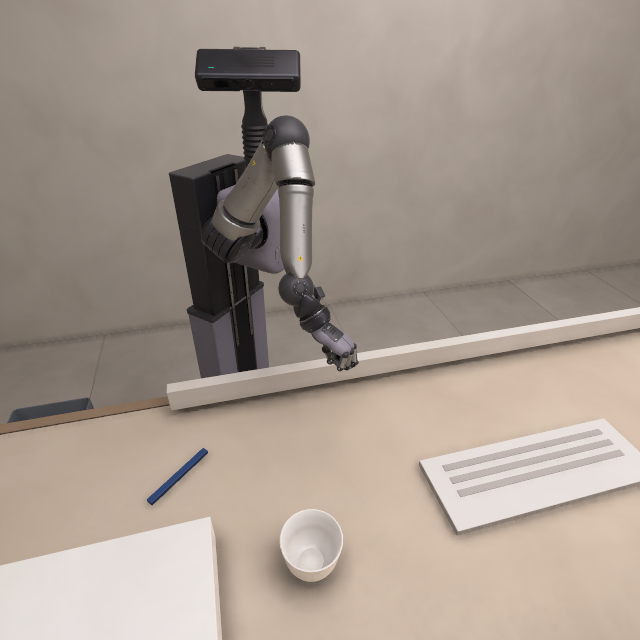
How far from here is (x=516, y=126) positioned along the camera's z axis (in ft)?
8.214

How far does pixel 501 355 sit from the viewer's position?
121.9 centimetres

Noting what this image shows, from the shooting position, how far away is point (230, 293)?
1298mm

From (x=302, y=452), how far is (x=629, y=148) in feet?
10.296

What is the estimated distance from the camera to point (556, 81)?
2.414m

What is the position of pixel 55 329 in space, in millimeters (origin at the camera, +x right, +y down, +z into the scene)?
(-1535, 55, 2462)

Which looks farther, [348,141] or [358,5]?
[348,141]

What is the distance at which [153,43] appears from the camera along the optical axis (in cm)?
184.4

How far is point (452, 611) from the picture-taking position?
68.4 centimetres

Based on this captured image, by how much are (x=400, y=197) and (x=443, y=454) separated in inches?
76.56

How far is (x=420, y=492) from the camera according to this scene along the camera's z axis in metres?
0.857

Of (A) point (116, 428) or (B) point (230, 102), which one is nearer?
(A) point (116, 428)

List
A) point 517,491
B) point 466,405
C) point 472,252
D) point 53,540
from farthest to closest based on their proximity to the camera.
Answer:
point 472,252 > point 466,405 > point 517,491 > point 53,540

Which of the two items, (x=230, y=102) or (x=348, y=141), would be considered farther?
(x=348, y=141)

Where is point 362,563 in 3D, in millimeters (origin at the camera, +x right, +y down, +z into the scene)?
(74, 426, 743)

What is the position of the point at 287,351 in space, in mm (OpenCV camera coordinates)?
(-188, 182, 2452)

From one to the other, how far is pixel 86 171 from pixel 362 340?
169.5 centimetres

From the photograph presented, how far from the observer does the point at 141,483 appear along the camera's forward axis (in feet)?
2.838

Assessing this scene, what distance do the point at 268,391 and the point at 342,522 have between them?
0.362m

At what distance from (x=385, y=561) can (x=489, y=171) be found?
2.491m

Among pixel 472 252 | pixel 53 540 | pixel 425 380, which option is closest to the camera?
pixel 53 540

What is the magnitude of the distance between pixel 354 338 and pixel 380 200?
2.764 feet

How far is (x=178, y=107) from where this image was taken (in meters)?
2.003
